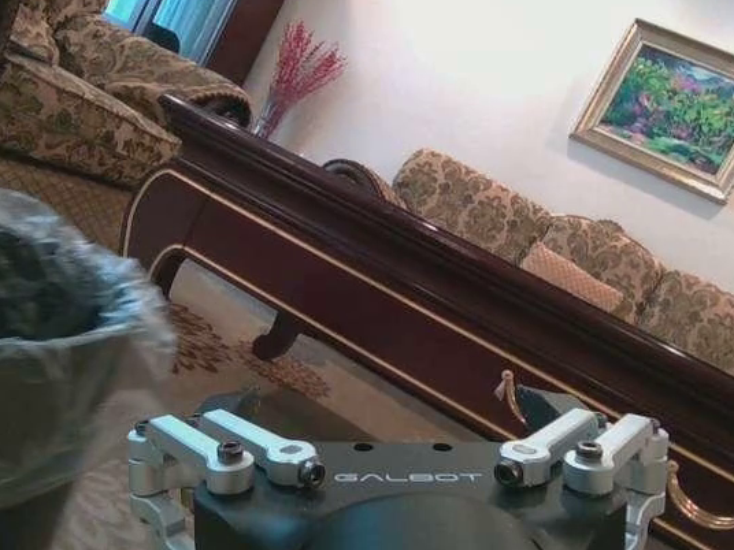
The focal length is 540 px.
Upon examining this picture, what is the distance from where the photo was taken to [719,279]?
2.578 meters

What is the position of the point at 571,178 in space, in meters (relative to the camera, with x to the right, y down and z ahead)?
(1.048, -0.496, 2.754)

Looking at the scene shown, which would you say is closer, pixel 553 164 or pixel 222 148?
pixel 222 148

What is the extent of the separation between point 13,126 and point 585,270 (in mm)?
2194

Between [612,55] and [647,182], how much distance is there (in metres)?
0.676

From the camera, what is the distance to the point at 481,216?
253.1 centimetres

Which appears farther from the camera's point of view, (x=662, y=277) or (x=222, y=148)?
(x=662, y=277)

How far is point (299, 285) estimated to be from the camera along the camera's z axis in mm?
776

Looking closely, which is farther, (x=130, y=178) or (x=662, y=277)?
(x=662, y=277)

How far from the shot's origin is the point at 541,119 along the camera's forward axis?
279.6 cm

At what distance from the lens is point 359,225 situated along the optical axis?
29.29 inches

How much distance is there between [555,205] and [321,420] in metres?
1.946

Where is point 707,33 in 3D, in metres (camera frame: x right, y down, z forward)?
(1.683, -1.197, 2.640)

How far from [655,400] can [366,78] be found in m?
2.684

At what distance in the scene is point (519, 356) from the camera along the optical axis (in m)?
0.703

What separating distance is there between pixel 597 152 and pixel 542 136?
11.21 inches

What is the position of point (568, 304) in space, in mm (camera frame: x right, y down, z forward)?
(248, 36, 661)

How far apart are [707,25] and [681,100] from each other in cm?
39.9

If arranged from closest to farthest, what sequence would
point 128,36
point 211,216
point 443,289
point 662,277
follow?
point 443,289 < point 211,216 < point 128,36 < point 662,277

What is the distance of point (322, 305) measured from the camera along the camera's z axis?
0.768 meters

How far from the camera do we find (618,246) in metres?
2.449

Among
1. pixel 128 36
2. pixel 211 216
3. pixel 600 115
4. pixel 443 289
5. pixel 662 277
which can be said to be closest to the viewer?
pixel 443 289

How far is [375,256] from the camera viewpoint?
29.34 inches
